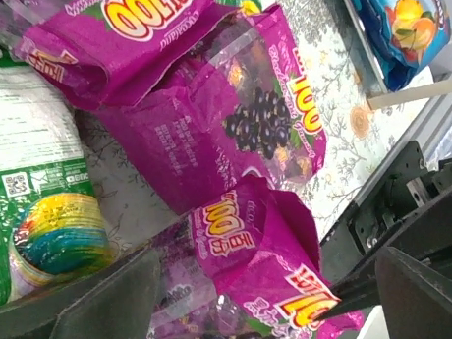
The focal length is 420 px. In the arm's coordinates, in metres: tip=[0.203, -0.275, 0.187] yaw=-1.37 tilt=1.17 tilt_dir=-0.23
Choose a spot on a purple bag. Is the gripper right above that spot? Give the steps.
Purple bag: at (97, 17)
Where the gripper would land: (92, 249)
Gap right in the picture ~ -0.023 m
Gap up in the picture ~ 0.124 m
Picture right, in the arm's axes = (cos(yaw), sin(yaw)) = (cos(-1.37), sin(-1.37)) = (0.199, -0.980)
Picture up, in the arm's axes = (-sin(yaw), cos(yaw)) = (0.980, 0.199)
Move = gap right * picture right + gap up * picture up = -0.023 * (0.199, -0.980) + 0.124 * (0.980, 0.199) = (0.117, 0.047) m
New position = tip + move = (0.203, -0.275) + (0.117, 0.047) = (0.320, -0.228) m
Distance to move = sqrt(0.117**2 + 0.047**2) = 0.126 m
Lined up (within 0.02 m)? 0.126 >= 0.02, so no
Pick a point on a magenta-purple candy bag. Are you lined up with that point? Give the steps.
Magenta-purple candy bag: at (237, 336)
Where the gripper would land: (92, 249)
Gap right in the picture ~ 0.035 m
Gap up in the picture ~ -0.043 m
Picture right, in the arm's axes = (cos(yaw), sin(yaw)) = (cos(-1.37), sin(-1.37)) = (0.199, -0.980)
Picture up, in the arm's axes = (-sin(yaw), cos(yaw)) = (0.980, 0.199)
Move = gap right * picture right + gap up * picture up = 0.035 * (0.199, -0.980) + (-0.043) * (0.980, 0.199) = (-0.035, -0.043) m
New position = tip + move = (0.203, -0.275) + (-0.035, -0.043) = (0.168, -0.318) m
Distance to move = sqrt((-0.035)**2 + (-0.043)**2) = 0.055 m
Lined up (within 0.02 m)? 0.055 >= 0.02, so no
